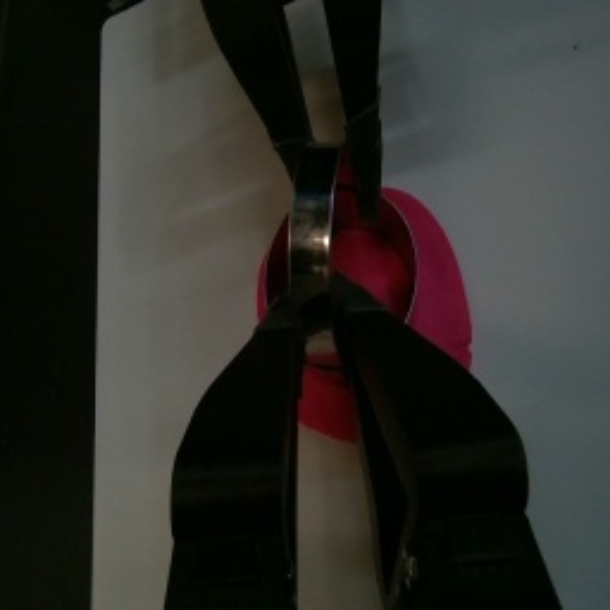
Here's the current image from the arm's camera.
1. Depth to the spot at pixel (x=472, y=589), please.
roughly 6.2 centimetres
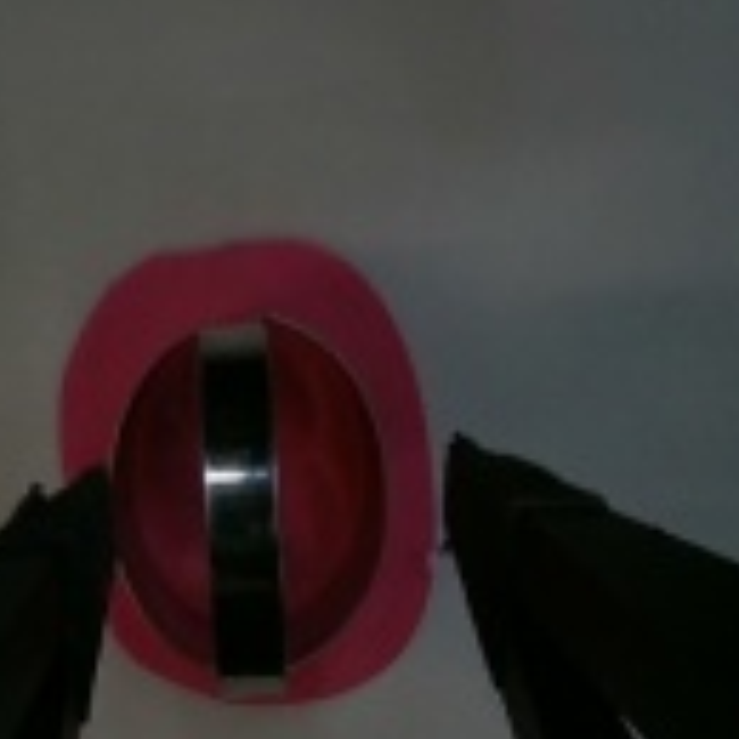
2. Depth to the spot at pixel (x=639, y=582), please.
roughly 9.9 centimetres
